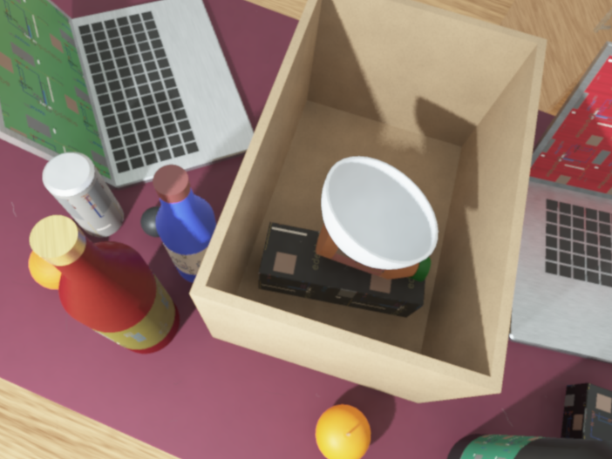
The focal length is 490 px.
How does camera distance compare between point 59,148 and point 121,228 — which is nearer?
point 59,148

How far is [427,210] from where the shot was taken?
1.693 feet

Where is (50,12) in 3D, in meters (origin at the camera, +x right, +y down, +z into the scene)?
(-0.359, -0.305, 0.686)

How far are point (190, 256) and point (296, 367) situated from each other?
0.193 meters

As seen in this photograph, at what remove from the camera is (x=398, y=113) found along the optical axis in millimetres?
705

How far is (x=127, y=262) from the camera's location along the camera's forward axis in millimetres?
414

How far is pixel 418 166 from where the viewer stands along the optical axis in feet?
2.342

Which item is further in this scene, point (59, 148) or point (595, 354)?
point (595, 354)

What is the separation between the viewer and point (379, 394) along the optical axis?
1.961 ft

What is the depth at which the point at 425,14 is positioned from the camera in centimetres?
53.9

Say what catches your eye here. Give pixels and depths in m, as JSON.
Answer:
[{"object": "box", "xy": [329, 277], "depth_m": 0.567}, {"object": "bottle", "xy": [182, 220], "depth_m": 0.469}, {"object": "laptop", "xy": [104, 79], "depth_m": 0.709}]

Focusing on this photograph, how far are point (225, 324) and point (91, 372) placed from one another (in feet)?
0.675

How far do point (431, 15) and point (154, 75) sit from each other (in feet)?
1.320

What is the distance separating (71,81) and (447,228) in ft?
1.785

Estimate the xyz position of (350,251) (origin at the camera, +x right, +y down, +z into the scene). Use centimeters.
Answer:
(4.1, 2.0, 45.6)

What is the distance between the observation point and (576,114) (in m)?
0.614

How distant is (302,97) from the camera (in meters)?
0.668
